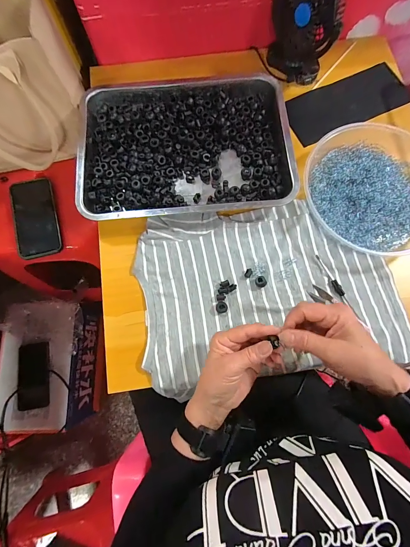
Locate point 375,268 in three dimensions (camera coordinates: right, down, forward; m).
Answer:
(0.271, -0.007, 0.430)

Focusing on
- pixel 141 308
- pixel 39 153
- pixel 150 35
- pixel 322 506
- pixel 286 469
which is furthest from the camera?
pixel 39 153

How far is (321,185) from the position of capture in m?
0.447

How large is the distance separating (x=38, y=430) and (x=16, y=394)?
111mm

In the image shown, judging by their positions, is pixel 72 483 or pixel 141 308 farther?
pixel 72 483

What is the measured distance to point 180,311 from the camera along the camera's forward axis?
417 mm

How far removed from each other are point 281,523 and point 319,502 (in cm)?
3.8

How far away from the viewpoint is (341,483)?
24.4 centimetres

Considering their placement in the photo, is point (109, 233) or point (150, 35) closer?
point (109, 233)

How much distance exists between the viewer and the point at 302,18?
17.41 inches

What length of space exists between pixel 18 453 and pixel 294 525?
95.3 cm

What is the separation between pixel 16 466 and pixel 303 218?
1073 mm

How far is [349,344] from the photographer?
0.942 ft

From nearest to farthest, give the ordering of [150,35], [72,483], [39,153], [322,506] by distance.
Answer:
[322,506] → [150,35] → [39,153] → [72,483]

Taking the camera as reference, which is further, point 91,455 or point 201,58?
point 91,455

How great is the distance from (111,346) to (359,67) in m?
0.682

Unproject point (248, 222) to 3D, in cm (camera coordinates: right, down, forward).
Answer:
(7.1, -8.4, 44.7)

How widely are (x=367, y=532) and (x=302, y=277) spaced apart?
0.963ft

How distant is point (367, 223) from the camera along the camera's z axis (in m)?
0.433

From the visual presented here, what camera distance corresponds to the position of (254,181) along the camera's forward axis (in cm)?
44.9

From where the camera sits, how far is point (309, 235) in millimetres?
442

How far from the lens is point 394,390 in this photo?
282 mm

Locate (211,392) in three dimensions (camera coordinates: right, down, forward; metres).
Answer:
(0.008, 0.145, 0.334)
